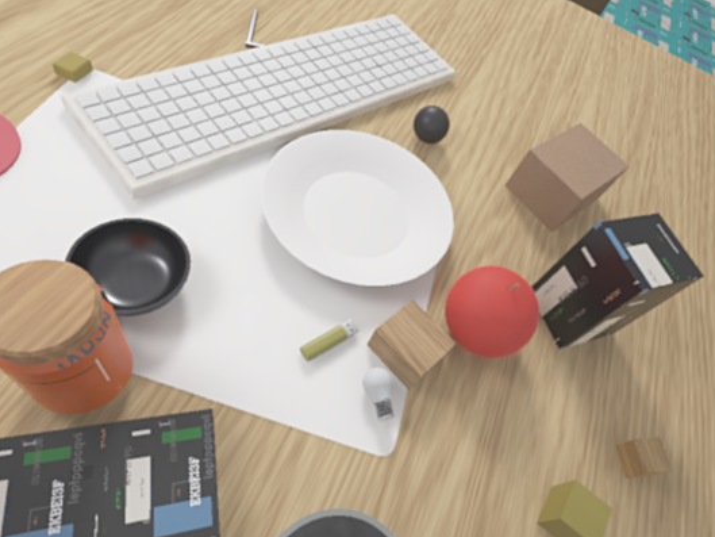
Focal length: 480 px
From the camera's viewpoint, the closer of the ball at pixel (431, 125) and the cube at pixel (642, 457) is the cube.
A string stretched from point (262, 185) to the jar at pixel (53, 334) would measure 9.1 inches.
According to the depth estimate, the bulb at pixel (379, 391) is 14.6 inches from the camera.
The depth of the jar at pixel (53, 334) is 10.3 inches.
